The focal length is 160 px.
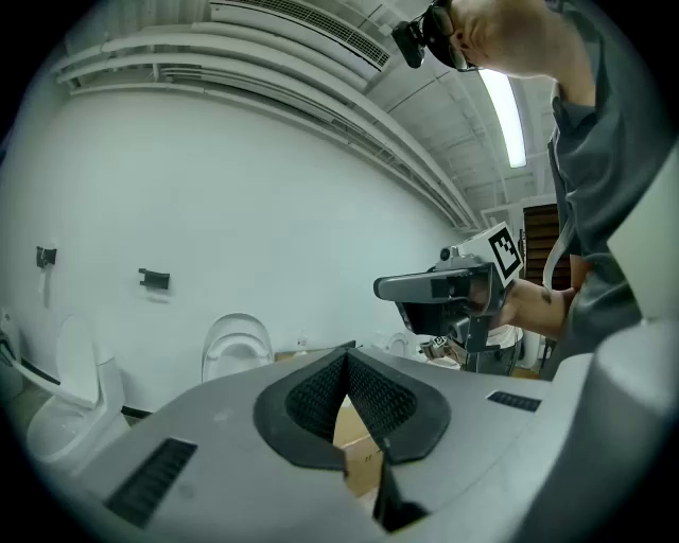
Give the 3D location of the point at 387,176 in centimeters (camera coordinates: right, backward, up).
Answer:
(55.1, -173.5, 113.6)

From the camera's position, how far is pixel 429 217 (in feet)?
7.23

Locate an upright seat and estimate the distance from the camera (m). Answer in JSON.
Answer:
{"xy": [236, 345], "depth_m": 0.630}

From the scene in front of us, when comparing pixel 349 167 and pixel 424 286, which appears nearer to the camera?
pixel 424 286

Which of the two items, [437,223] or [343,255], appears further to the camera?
[437,223]

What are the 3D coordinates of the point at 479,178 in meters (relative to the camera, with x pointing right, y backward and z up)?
(1.927, -1.661, 1.297)

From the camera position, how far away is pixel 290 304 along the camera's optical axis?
1071 millimetres

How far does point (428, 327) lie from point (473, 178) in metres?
2.68

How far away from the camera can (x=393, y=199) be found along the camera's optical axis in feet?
5.72

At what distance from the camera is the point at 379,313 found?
59.35 inches

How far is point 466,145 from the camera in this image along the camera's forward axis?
52.00 inches

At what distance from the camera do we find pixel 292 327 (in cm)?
106.7

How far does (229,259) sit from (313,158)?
1.06m

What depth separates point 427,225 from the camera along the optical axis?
2.14 meters

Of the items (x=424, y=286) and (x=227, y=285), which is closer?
(x=424, y=286)

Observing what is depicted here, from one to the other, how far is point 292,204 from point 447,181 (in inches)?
72.22

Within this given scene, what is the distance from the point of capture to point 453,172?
5.659ft

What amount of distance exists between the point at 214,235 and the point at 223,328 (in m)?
0.56
